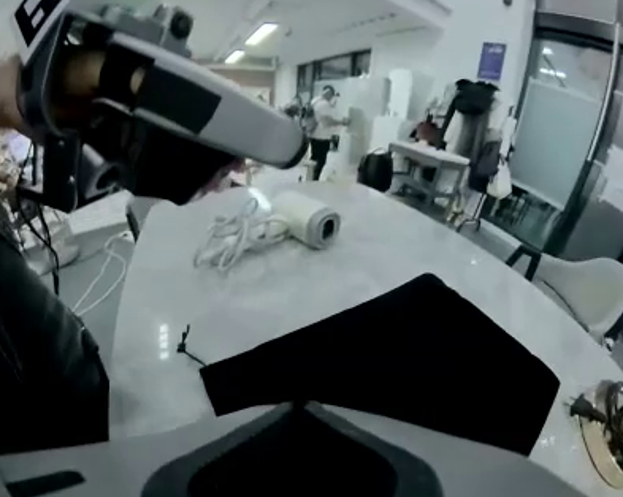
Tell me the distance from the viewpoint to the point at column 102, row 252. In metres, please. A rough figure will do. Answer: Estimated at 1.59 metres.
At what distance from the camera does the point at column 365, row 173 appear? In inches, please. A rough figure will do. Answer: Close to 87 inches.
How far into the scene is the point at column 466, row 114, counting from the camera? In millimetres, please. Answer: The point at column 466, row 114 sits about 2114 millimetres away.
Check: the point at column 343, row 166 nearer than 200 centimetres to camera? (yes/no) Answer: No.
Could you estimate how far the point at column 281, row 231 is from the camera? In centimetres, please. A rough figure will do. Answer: Roughly 40 centimetres.
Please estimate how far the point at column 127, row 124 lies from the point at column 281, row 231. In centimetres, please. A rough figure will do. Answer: I'd say 31 centimetres.
